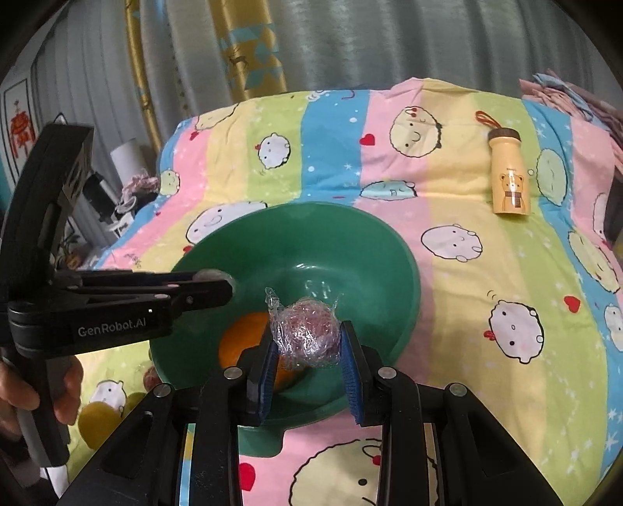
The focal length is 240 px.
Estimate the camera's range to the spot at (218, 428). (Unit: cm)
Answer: 5.2 cm
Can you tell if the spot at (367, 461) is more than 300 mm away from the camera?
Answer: no
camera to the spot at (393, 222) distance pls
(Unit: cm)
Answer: 31.6 cm
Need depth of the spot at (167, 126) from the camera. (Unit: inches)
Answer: 31.1 in
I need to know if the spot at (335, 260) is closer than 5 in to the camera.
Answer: no
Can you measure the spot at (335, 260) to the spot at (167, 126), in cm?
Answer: 104.5 cm
